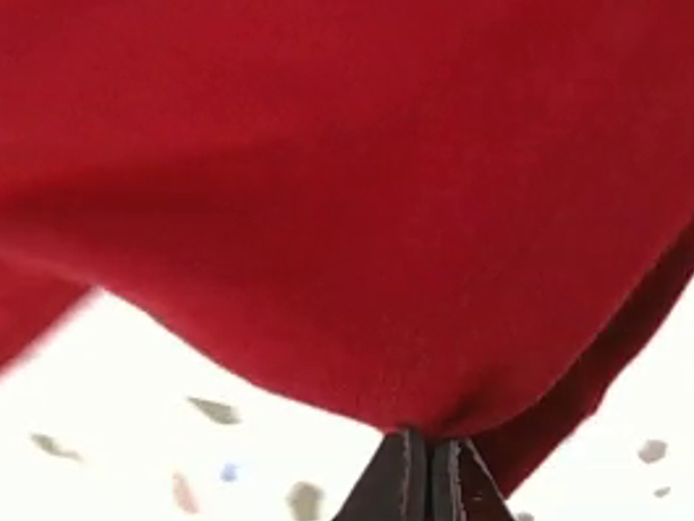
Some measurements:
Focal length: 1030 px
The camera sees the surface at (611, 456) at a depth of 26.1cm.
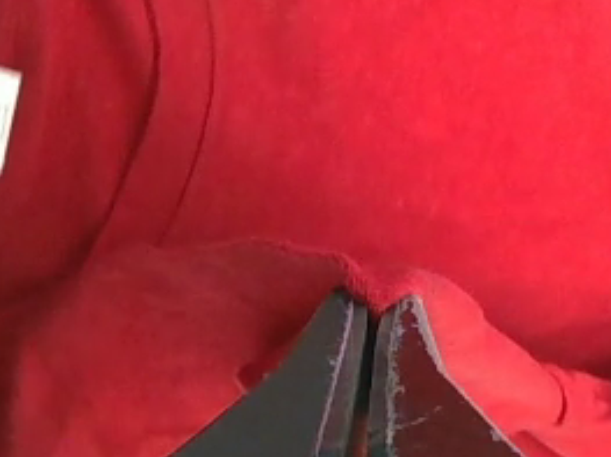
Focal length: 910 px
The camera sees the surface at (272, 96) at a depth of 29.6cm.
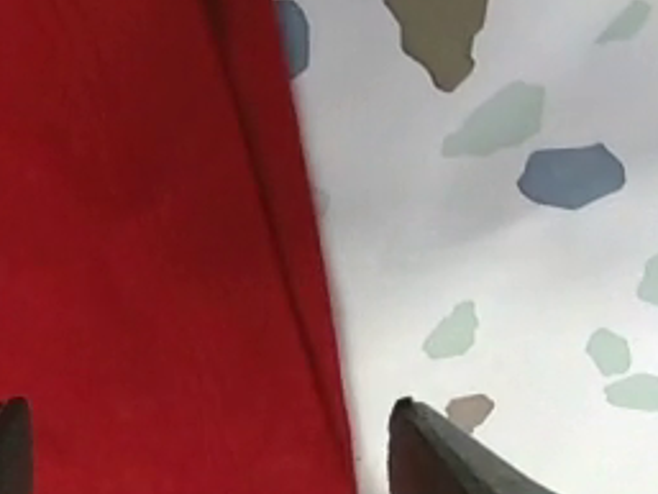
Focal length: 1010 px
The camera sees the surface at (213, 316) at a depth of 17.7cm.
